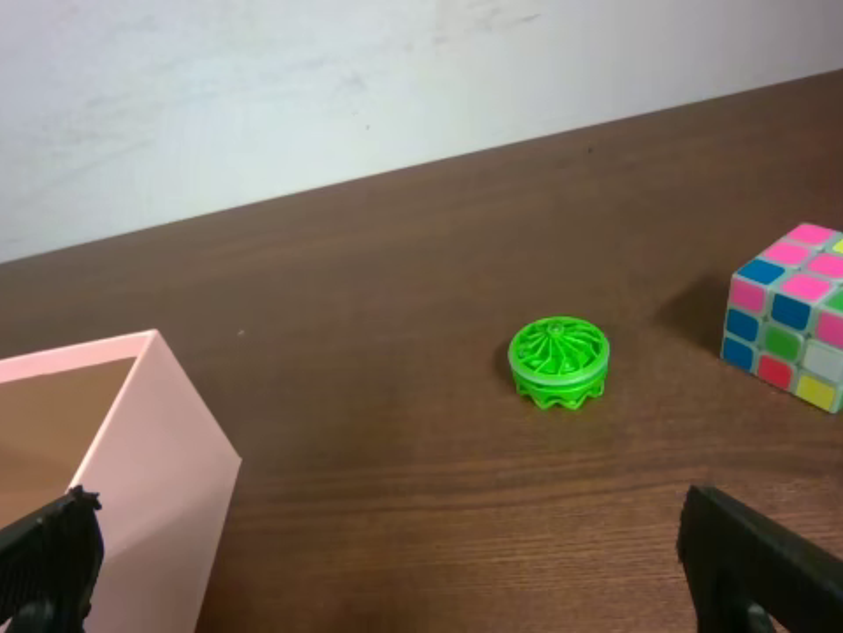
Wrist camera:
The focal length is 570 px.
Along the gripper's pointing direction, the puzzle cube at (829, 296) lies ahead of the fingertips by 15 cm.
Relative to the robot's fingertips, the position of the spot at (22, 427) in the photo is higher.
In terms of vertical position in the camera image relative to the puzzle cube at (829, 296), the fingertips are further down.
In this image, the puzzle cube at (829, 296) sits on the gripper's right.
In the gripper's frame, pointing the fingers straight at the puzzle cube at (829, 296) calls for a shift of 20 cm to the right and 2 cm down.
